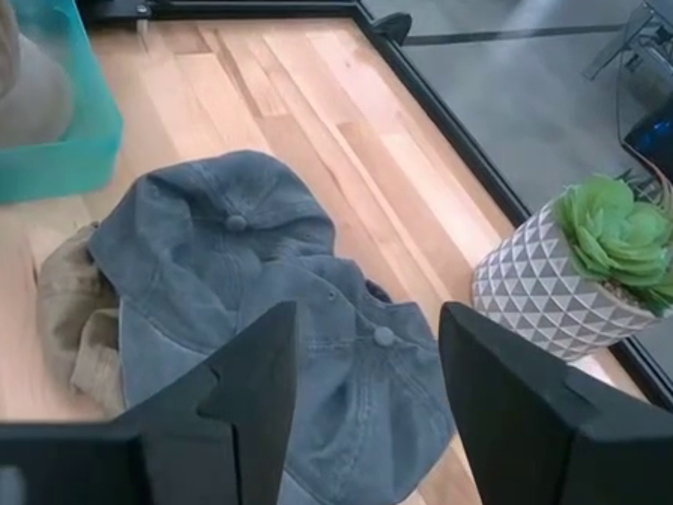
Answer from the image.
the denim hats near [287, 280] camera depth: 33.0cm
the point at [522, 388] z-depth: 7.2cm
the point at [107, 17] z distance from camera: 49.6cm
